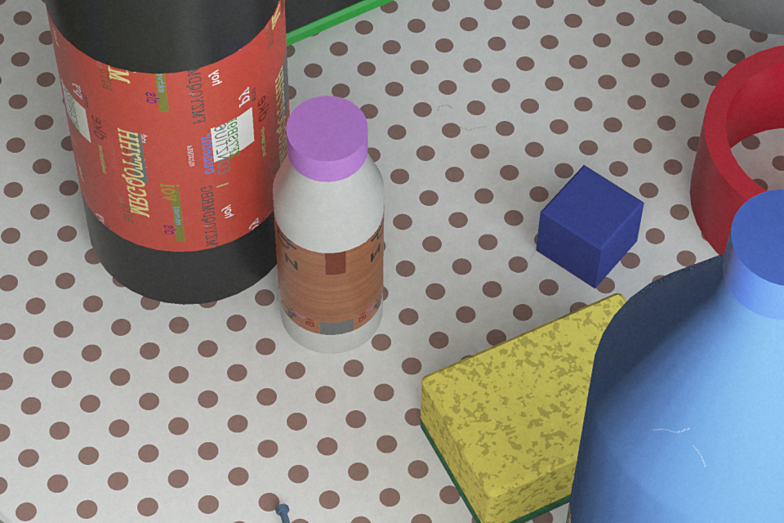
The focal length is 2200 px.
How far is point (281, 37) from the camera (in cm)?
82.2
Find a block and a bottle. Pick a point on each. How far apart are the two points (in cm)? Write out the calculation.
Block: pixel (589, 226), depth ~ 90.2 cm
Bottle: pixel (329, 228), depth ~ 82.8 cm
Offset across the image ~ 10.4 cm
Depth offset = 90.2 - 82.8 = 7.4 cm
Total distance = sqrt(offset across the image**2 + depth offset**2) = sqrt(10.4**2 + 7.4**2) = 12.8 cm
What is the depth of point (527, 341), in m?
0.86
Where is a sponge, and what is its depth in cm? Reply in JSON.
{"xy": [516, 416], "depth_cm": 84.5}
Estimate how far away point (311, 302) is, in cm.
87.3
